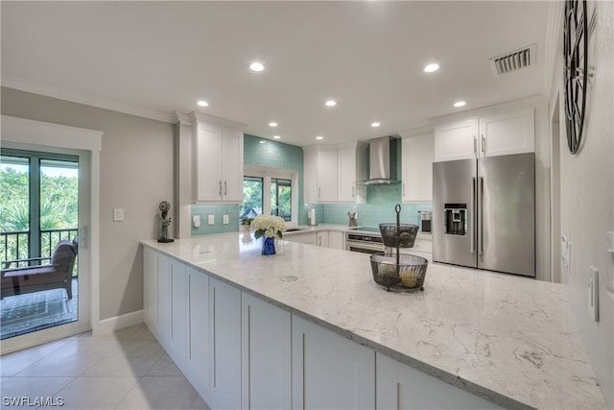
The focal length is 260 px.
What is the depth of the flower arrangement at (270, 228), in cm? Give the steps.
Edge pixels: (250, 227), (286, 226)
Physical span ≈ 29.7 cm
Span in pixels = √((286 - 250)² + (227 - 226)²) = 36 px
Distance = focal length · physical span / span in pixels = 260 · 29.7 / 36 = 214.5 cm
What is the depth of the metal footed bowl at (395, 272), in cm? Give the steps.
Edge pixels: (370, 264), (428, 265)
Physical span ≈ 27.8 cm
Span in pixels = √((428 - 370)² + (265 - 264)²) = 58 px
Distance = focal length · physical span / span in pixels = 260 · 27.8 / 58 = 124.6 cm
